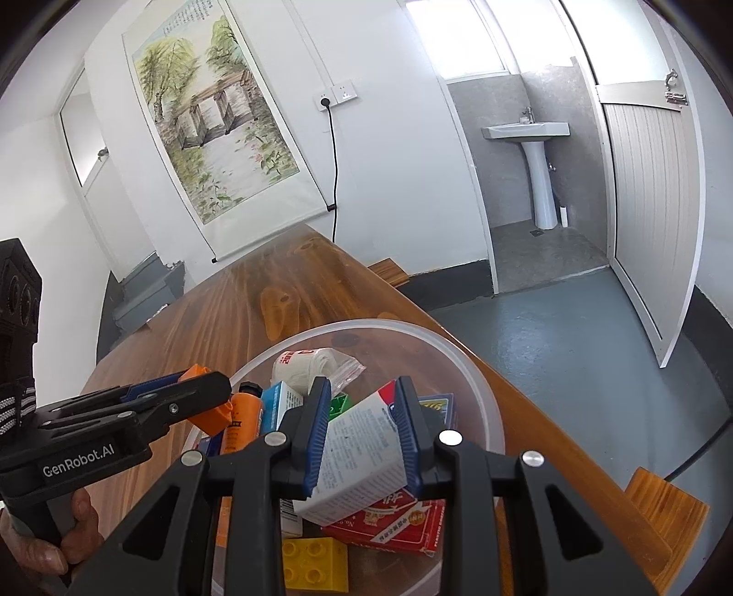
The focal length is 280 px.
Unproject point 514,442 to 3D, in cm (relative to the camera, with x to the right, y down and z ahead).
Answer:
(9.0, 7.5, 13.5)

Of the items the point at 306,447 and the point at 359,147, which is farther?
the point at 359,147

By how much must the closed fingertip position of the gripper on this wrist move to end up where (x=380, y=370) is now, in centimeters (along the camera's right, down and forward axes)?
(1.4, 0.8, 8.7)

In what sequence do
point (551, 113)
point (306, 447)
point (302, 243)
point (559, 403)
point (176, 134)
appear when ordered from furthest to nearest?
point (551, 113) > point (176, 134) > point (559, 403) > point (302, 243) > point (306, 447)

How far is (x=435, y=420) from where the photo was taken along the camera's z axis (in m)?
0.093

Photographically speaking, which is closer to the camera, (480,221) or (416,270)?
(480,221)

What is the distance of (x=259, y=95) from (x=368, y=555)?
1.432m

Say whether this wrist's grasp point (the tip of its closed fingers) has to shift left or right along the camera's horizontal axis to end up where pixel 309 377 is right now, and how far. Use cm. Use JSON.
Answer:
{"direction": "left", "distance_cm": 3.8}

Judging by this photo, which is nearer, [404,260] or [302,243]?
[302,243]

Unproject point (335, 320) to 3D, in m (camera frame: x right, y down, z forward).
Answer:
(-0.027, 0.007, 0.312)

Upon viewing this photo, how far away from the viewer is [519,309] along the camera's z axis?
1240 millimetres

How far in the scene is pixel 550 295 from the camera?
3.986 ft

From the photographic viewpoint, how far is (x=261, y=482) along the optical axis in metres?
0.061

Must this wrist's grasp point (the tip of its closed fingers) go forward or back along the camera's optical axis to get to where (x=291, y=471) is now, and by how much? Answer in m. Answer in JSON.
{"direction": "back", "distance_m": 0.059}

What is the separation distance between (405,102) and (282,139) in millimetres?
550

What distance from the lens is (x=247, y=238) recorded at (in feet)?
4.460

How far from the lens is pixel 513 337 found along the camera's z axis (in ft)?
3.705

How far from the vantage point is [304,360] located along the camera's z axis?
205 mm

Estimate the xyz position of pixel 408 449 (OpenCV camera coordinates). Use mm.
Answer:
(15, 42, 80)

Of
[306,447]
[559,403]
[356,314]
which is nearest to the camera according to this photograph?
[306,447]

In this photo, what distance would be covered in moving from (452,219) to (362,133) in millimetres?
547

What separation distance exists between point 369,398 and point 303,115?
1.237m

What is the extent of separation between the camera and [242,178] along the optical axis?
1165 mm

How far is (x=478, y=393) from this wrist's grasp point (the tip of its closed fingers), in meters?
0.063

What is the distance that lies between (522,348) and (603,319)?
17.60 inches

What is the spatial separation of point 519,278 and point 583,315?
1.542 feet

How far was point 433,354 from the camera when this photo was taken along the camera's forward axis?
0.594 ft
